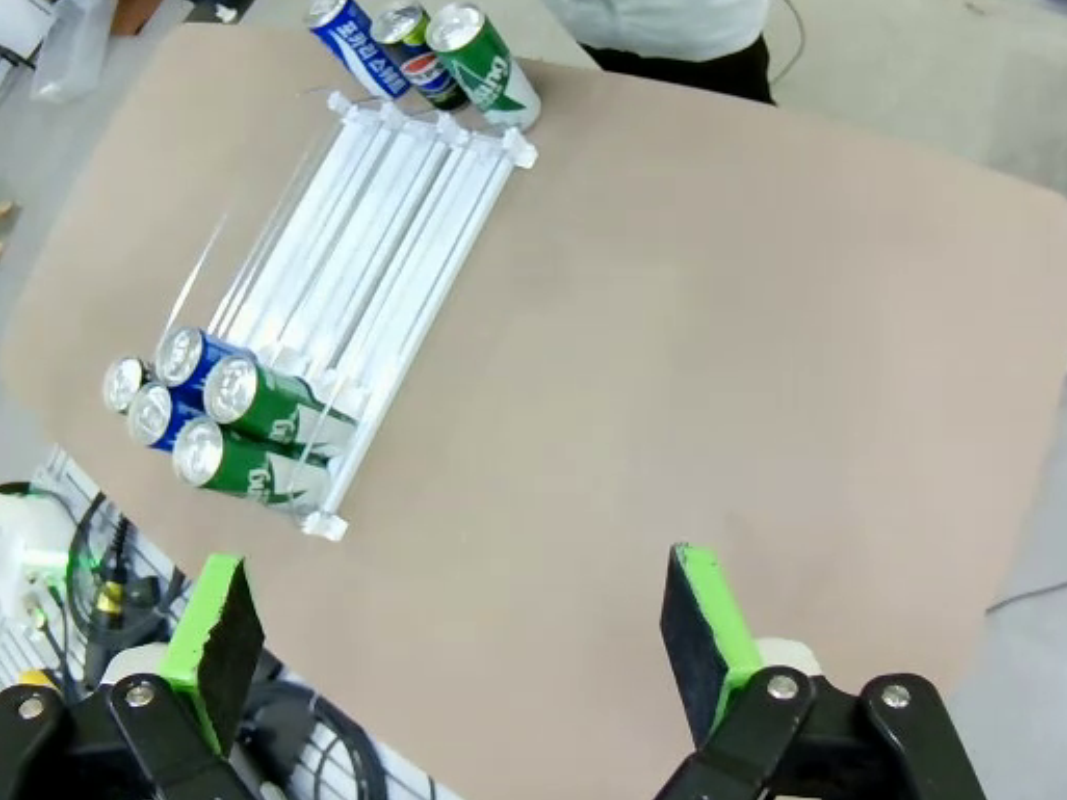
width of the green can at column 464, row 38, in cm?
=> Approx. 5.1 centimeters
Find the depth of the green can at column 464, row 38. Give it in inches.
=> Approx. 22.2 inches
